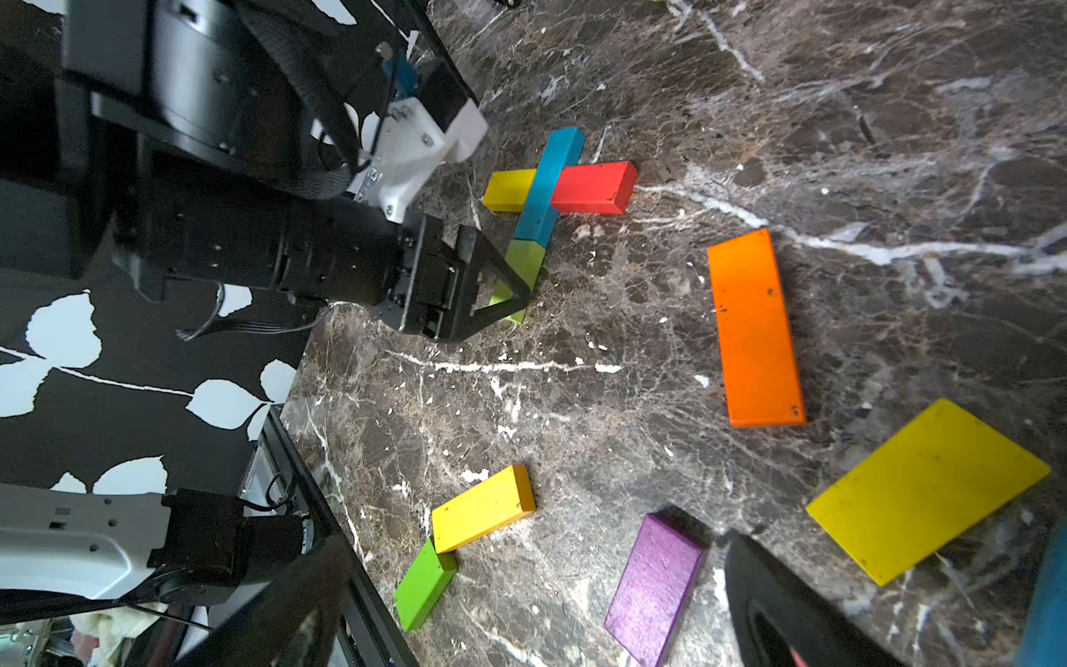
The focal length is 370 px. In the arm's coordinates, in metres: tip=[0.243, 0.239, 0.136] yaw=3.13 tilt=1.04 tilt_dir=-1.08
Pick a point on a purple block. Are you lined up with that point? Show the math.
Purple block: pixel (655, 585)
Where the gripper would land if lowered vertically: (684, 537)
Offset right in the image ~ -0.017 m
Offset up in the image ~ -0.020 m
Image right, in the arm's axes = (cos(yaw), sin(yaw)) = (cos(3.13), sin(3.13)) = (-1.000, 0.012)
Image up, in the arm's axes = (-sin(yaw), cos(yaw)) = (-0.012, -1.000)
Move = offset right * image right + offset up * image up = -0.017 * (-1.000, 0.012) + (-0.020) * (-0.012, -1.000) = (0.017, 0.020) m
Goal = tip + move = (0.243, 0.239) + (0.017, 0.020) = (0.260, 0.259) m
Length of the move = sqrt(0.017**2 + 0.020**2) = 0.026 m
Lined up (within 0.02 m)? 0.026 >= 0.02, so no
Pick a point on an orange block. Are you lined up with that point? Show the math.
Orange block: pixel (754, 329)
Where the gripper would land if lowered vertically: (684, 537)
Offset right in the image ~ 0.047 m
Offset up in the image ~ 0.085 m
Image right, in the arm's axes = (cos(yaw), sin(yaw)) = (cos(3.13), sin(3.13)) = (-1.000, 0.012)
Image up, in the arm's axes = (-sin(yaw), cos(yaw)) = (-0.012, -1.000)
Move = offset right * image right + offset up * image up = 0.047 * (-1.000, 0.012) + 0.085 * (-0.012, -1.000) = (-0.048, -0.084) m
Goal = tip + move = (0.243, 0.239) + (-0.048, -0.084) = (0.195, 0.155) m
Length of the move = sqrt((-0.048)**2 + (-0.084)**2) = 0.097 m
Lined up (within 0.02 m)? 0.097 >= 0.02, so no
